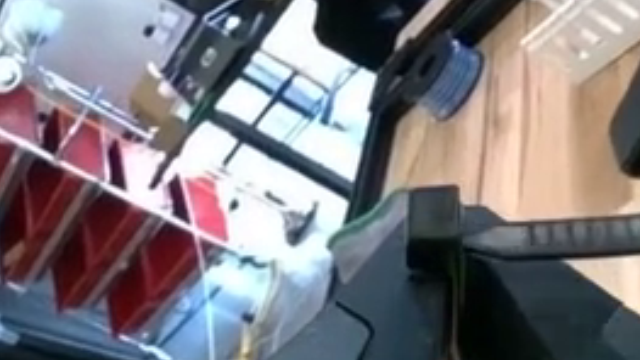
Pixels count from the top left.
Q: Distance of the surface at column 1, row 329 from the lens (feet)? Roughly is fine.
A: The distance between the camera and the surface at column 1, row 329 comes out to 10ft.
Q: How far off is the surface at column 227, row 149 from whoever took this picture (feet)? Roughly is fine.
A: The distance from the camera to the surface at column 227, row 149 is 12ft.
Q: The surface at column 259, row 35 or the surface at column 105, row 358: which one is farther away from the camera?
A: As for the surface at column 259, row 35 and the surface at column 105, row 358, the farther away is the surface at column 105, row 358.
